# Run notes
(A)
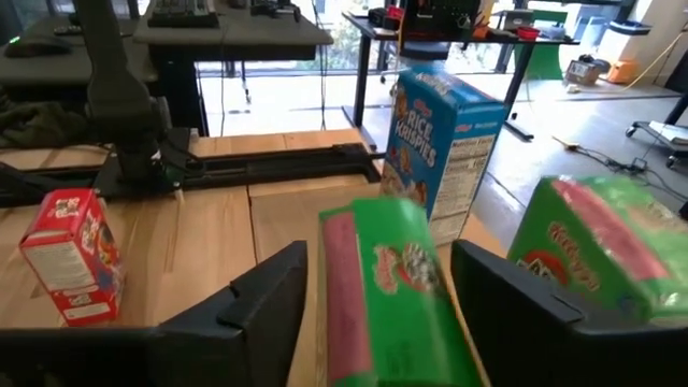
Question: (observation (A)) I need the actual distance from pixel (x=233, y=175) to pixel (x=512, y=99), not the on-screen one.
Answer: Approx. 3.123 m.

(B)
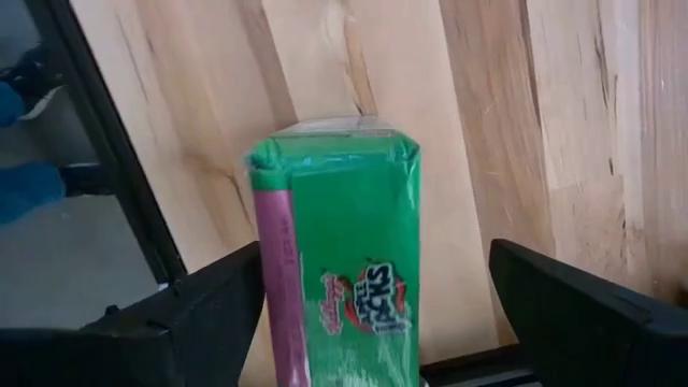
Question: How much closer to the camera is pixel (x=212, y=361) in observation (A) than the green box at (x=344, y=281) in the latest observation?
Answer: 0.033 m.

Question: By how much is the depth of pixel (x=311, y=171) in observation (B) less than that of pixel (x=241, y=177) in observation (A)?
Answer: 0.504 m.

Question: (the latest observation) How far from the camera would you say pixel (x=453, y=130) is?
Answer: Approx. 0.199 m.

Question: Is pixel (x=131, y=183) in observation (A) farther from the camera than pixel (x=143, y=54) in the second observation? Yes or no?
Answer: Yes.

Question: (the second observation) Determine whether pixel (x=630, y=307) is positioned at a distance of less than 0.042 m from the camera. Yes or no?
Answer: No.

